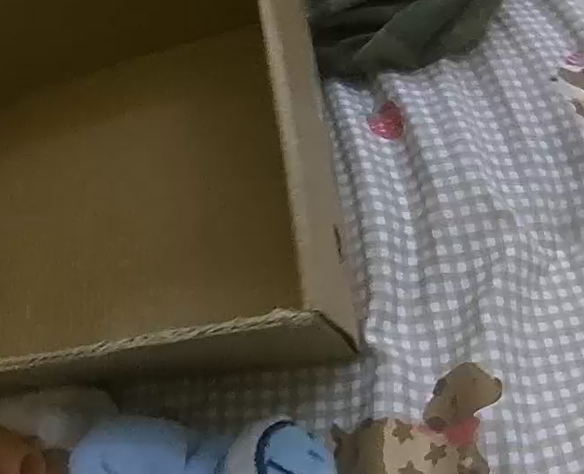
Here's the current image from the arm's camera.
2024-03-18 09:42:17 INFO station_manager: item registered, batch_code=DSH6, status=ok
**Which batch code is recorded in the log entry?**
DSH6

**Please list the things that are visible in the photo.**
Open box, patterned fabric, dark green cloth, light blue item

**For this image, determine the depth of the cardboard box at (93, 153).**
about 0.269 metres

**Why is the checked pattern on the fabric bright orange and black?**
It is not; the checks are grey and white.

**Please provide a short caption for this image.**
An empty cardboard box on checked fabric

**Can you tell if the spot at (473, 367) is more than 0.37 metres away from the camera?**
no

